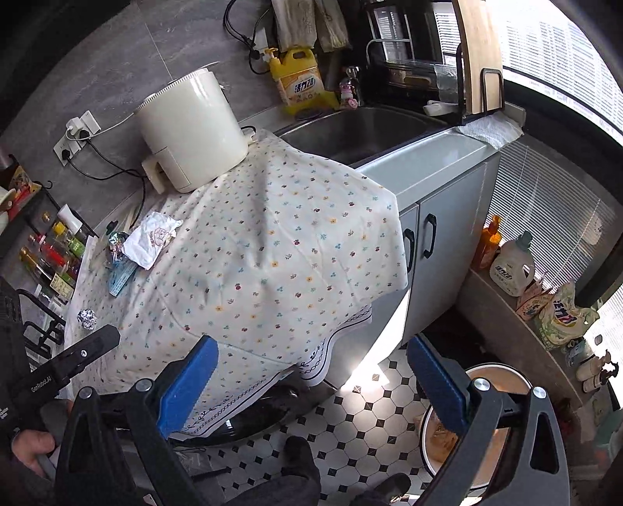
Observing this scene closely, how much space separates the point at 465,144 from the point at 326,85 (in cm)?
51.1

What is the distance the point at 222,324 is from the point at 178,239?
19.8cm

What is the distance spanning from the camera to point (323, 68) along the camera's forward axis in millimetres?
571

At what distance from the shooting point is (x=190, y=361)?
0.082 metres

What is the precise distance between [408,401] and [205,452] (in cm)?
107.8

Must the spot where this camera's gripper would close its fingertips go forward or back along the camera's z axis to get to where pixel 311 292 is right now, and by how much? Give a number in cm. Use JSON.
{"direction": "forward", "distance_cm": 18.7}

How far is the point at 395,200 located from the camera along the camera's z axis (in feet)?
0.993

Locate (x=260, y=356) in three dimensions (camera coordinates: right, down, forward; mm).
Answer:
(-79, 139, 347)

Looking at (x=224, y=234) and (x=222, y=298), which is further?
(x=224, y=234)

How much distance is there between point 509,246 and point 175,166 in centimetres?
96.9

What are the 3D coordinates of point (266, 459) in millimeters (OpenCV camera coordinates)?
(-210, 912, 850)

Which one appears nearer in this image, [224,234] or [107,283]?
[224,234]

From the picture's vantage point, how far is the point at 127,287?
360 millimetres

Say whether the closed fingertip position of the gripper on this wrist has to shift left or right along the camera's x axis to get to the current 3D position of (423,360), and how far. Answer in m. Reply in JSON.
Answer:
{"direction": "right", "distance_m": 0.047}

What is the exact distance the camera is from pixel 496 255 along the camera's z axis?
685 mm

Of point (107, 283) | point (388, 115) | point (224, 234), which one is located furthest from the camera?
point (388, 115)

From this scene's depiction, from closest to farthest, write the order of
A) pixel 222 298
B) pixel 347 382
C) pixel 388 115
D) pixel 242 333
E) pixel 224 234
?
pixel 222 298 < pixel 242 333 < pixel 224 234 < pixel 388 115 < pixel 347 382

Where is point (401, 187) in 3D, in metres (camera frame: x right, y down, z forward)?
(0.128, -0.113, 0.309)

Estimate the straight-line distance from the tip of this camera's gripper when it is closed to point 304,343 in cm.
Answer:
25.3

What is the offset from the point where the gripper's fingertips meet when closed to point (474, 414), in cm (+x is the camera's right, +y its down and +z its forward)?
(5.0, 0.9, -7.9)

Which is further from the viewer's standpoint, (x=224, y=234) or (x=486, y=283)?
(x=486, y=283)

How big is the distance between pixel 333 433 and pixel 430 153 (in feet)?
3.555

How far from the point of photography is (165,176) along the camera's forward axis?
533 mm

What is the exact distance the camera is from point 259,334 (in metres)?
0.322

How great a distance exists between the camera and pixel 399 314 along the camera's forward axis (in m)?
0.646

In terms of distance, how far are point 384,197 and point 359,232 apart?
0.203ft

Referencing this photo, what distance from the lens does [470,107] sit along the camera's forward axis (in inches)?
12.52
